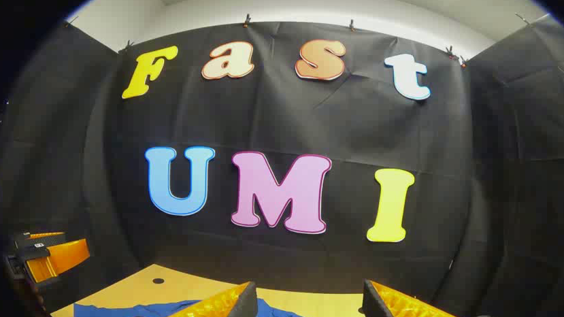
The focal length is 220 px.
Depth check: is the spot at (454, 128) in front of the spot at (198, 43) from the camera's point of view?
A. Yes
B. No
A. Yes
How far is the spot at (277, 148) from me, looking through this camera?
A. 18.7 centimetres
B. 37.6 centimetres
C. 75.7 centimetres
C. 75.7 centimetres
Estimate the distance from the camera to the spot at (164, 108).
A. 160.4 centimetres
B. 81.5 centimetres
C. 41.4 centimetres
B. 81.5 centimetres
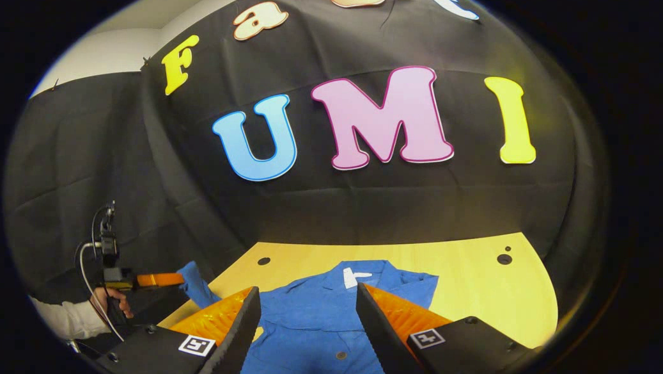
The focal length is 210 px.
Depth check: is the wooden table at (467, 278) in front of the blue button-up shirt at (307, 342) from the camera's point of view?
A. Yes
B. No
B. No
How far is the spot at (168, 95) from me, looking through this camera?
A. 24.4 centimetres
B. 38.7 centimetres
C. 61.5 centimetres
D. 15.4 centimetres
C. 61.5 centimetres
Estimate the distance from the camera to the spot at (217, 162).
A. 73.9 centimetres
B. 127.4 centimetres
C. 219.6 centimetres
A. 73.9 centimetres
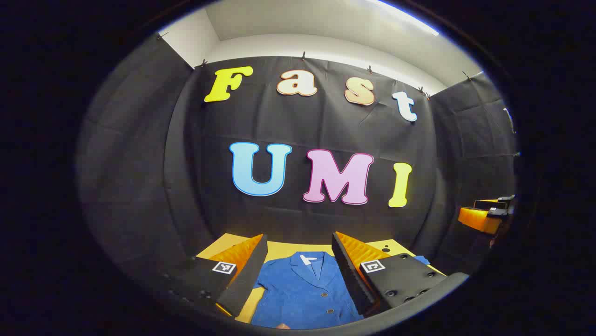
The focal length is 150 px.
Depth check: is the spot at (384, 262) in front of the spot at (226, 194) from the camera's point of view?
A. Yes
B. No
A. Yes
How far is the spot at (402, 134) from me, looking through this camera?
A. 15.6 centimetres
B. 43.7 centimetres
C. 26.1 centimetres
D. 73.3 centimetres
D. 73.3 centimetres
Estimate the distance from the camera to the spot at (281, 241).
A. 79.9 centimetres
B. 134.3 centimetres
A. 79.9 centimetres
